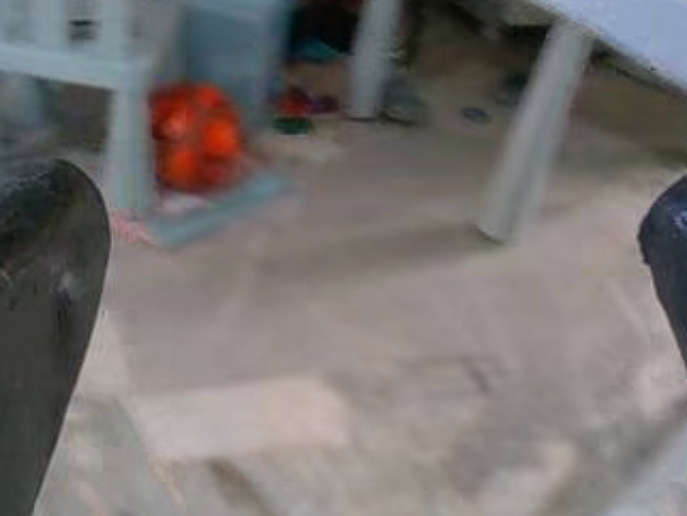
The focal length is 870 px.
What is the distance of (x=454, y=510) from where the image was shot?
43.72 inches

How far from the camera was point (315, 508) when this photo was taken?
1.075 m

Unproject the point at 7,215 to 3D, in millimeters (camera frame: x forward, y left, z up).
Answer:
(82, 32, 4)

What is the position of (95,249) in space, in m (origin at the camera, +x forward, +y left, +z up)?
(0.103, 0.030, 0.001)

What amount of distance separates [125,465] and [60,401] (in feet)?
3.386

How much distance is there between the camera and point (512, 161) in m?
1.479

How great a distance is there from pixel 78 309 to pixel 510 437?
1.174 m

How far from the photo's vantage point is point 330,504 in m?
1.084

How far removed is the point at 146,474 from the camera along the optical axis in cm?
106.3

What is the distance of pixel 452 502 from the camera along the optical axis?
112.0cm

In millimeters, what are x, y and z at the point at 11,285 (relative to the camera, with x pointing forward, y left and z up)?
(74, 29, -2)

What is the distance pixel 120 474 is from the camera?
3.466 ft

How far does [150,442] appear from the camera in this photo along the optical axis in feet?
3.599

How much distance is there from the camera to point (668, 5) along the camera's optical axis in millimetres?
452
